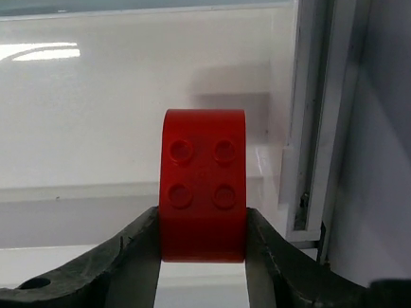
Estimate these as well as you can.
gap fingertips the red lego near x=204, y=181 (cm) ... 1.8
